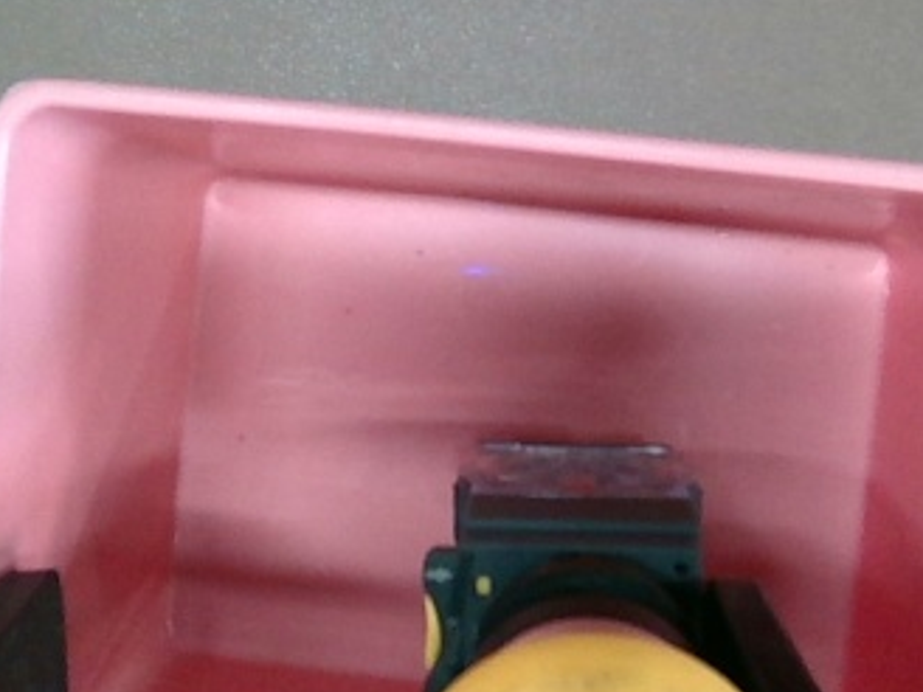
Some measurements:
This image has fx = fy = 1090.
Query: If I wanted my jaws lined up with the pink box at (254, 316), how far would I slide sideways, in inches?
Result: left 1 in
